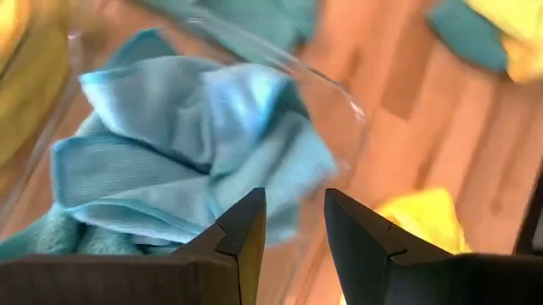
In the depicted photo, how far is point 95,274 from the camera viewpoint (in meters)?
0.04

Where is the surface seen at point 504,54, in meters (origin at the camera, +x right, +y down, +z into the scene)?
(0.247, -0.108, 0.291)

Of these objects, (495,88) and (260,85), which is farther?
(495,88)

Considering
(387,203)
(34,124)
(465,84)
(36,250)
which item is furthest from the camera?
(465,84)

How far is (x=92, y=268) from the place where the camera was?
3.4 cm

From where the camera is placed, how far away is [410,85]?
28.8 cm

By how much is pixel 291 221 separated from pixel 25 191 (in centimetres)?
21.5

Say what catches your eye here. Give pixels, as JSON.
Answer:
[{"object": "clear plastic bin", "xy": [344, 101]}]

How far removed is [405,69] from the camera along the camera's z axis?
0.943ft

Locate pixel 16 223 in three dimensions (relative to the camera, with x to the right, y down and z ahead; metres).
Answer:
(-0.205, 0.054, 0.217)

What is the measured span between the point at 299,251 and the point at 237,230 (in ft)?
0.68

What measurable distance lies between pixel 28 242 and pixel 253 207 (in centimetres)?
14.4

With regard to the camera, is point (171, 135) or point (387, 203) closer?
point (171, 135)

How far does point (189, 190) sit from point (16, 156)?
16.7 centimetres

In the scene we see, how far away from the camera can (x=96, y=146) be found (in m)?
0.15

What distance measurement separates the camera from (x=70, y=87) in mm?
226

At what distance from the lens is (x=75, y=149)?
14.9 centimetres

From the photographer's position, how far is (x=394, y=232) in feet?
0.23
